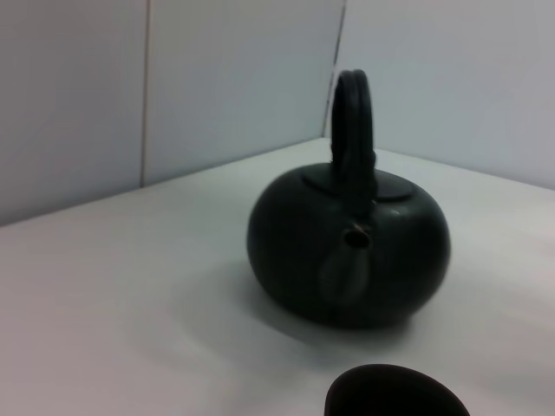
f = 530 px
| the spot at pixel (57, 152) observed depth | 0.452 m |
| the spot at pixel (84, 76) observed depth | 0.452 m |
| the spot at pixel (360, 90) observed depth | 0.305 m |
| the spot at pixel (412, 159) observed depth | 0.794 m |
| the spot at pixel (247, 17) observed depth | 0.613 m |
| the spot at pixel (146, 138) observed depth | 0.533 m |
